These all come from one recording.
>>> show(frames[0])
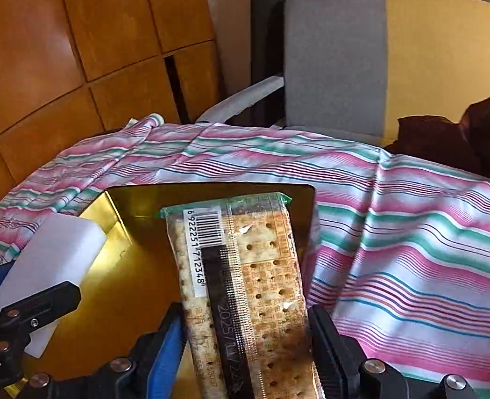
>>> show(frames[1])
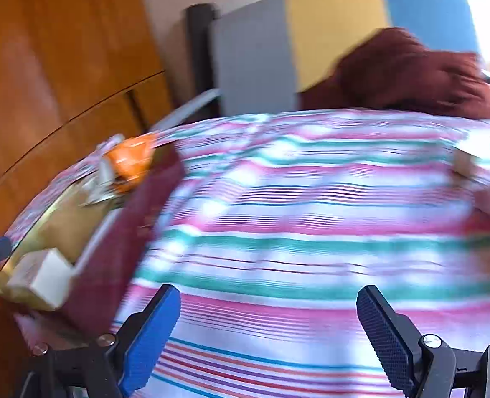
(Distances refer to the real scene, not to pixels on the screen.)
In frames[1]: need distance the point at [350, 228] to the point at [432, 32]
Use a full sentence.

Taking depth into account, the point at [350, 228] and the point at [432, 32] are 92.0cm apart.

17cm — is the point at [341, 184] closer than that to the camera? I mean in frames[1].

no

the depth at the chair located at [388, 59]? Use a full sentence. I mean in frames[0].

Relative to the camera, the chair located at [388, 59] sits at a depth of 74.8cm.

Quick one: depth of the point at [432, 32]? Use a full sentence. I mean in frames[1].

The depth of the point at [432, 32] is 57.9cm.

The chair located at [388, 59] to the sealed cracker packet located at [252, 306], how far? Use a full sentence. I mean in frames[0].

Going straight from the chair located at [388, 59] to the sealed cracker packet located at [252, 306] covers 92.5cm.

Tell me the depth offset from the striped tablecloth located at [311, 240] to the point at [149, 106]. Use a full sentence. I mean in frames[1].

The point at [149, 106] is farther from the camera than the striped tablecloth located at [311, 240] by 112.7cm.

